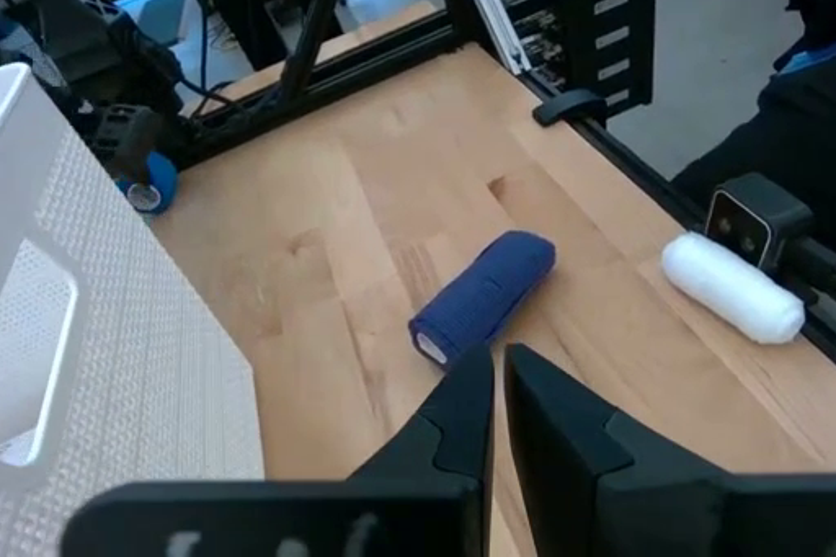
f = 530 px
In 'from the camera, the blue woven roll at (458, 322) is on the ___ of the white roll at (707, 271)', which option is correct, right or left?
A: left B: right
A: left

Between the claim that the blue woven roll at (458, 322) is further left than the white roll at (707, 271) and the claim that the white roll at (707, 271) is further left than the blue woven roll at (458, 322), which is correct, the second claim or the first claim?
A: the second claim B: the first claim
B: the first claim

